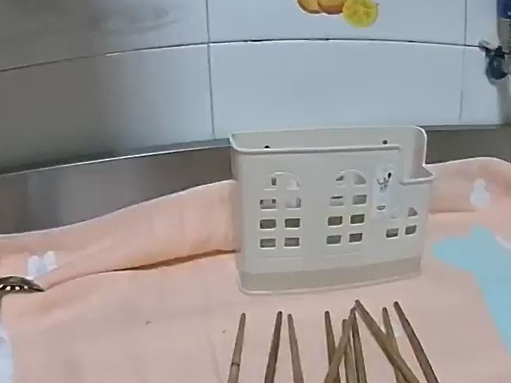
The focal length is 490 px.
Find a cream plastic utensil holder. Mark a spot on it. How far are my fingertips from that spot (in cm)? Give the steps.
Where the fingertips would meet: at (218, 382), depth ≈ 13.1 cm
Cream plastic utensil holder: at (332, 201), depth ≈ 42.7 cm
Forward = object depth - fingertip depth = 42.7 - 13.1 = 29.6 cm
Right of the fingertips ≈ 10.0 cm
Down from the fingertips ≈ -8.2 cm
Straight-line distance = √(forward² + right² + down²) = √(29.6² + 10.0² + (-8.2)²) = 32.3 cm
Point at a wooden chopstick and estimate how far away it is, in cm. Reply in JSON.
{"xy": [235, 370], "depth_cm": 37.1}
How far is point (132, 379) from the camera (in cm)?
36.9
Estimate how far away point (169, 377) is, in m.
0.369
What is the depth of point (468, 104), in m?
0.572
